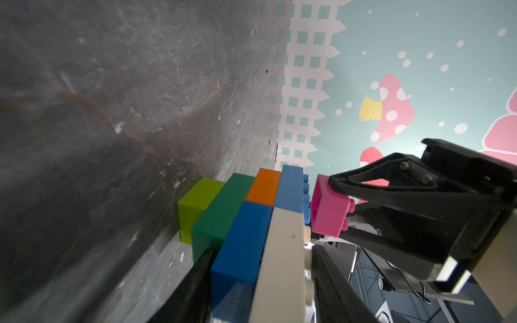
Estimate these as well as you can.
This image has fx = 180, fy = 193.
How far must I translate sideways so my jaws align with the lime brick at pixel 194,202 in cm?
left 4.2 cm
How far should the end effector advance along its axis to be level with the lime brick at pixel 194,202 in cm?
~2.7 cm
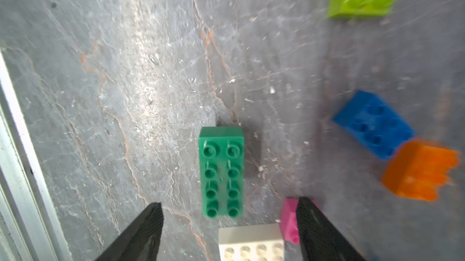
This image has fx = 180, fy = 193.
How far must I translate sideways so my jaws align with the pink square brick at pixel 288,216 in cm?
right 5.9 cm
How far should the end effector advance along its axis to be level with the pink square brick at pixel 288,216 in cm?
~5.0 cm
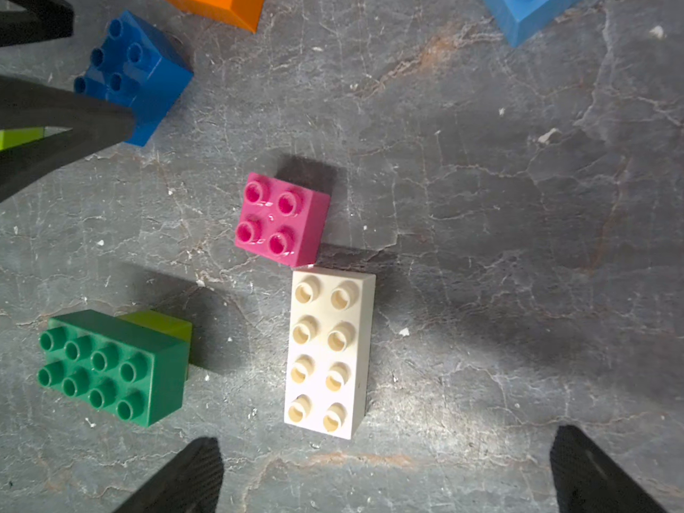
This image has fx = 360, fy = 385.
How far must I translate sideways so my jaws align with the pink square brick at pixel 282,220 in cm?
left 4.2 cm
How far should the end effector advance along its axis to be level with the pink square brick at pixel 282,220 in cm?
~8.1 cm
